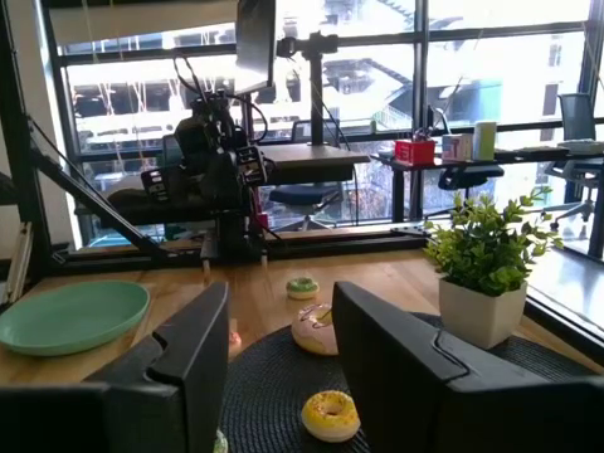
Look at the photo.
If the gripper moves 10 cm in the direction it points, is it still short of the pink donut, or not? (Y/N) Y
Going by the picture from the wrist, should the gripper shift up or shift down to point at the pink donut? Down, in the camera frame.
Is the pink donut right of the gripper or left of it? Going by the photo, right.
